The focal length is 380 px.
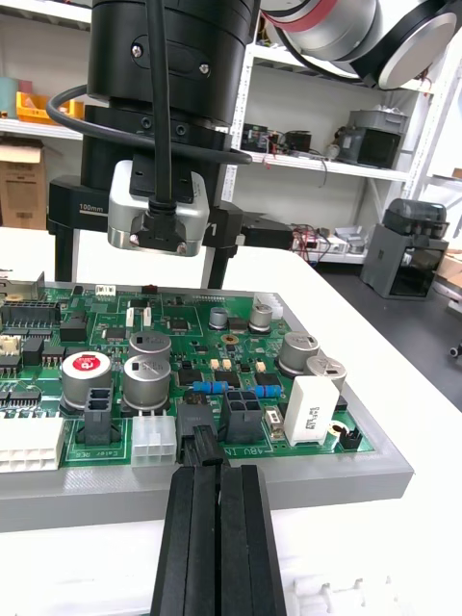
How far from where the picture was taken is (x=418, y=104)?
2564 mm

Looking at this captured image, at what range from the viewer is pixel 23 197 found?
2.288 meters

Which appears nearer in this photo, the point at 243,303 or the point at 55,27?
the point at 243,303

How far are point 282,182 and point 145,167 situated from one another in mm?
2879

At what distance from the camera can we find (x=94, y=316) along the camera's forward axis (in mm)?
214

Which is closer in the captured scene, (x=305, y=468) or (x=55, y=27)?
(x=305, y=468)

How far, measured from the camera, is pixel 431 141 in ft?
8.727

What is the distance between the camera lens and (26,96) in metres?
2.129

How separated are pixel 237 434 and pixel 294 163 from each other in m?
2.606

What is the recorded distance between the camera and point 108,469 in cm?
12.1

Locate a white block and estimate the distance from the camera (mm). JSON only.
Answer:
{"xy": [309, 411], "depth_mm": 136}

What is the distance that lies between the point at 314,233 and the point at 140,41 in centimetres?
284.1

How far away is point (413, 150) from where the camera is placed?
2.710m

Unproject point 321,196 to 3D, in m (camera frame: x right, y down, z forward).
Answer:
(0.742, -0.868, 2.975)

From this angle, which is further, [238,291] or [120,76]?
[238,291]

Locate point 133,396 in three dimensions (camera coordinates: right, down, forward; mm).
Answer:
(-36, 34, 144)

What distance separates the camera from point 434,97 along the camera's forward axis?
252.3cm

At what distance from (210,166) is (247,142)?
2416 mm
